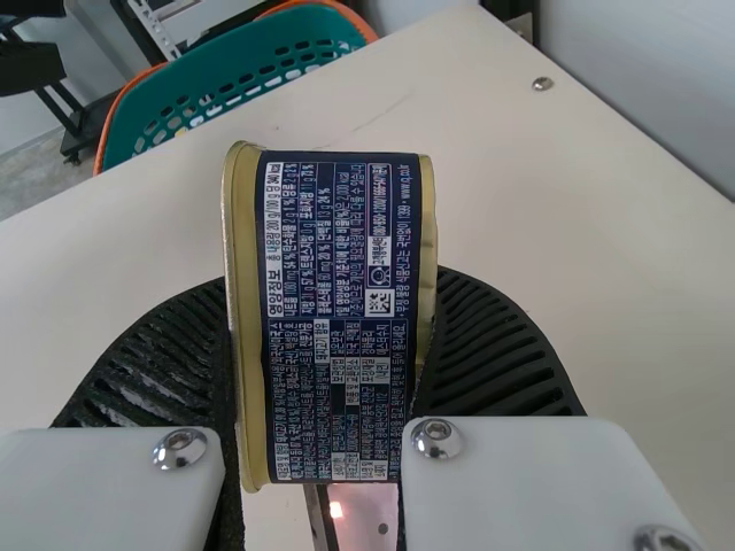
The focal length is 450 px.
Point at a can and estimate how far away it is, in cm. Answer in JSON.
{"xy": [330, 232], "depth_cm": 9.6}
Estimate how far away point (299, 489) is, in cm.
22.0
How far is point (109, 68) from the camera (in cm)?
263.8
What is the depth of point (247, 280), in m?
0.098
